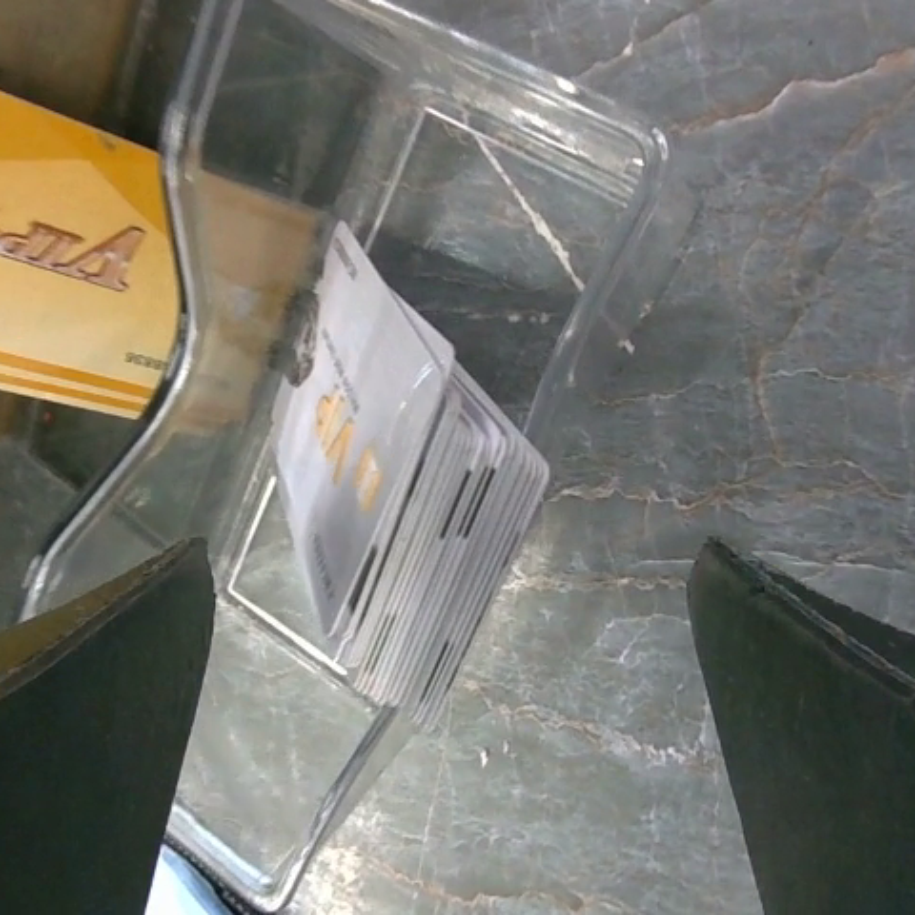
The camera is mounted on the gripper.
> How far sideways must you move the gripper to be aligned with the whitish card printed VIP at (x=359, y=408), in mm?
17 millimetres to the left to line up with the whitish card printed VIP at (x=359, y=408).
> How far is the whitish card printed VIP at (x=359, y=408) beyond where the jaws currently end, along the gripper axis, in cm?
2.4 centimetres.
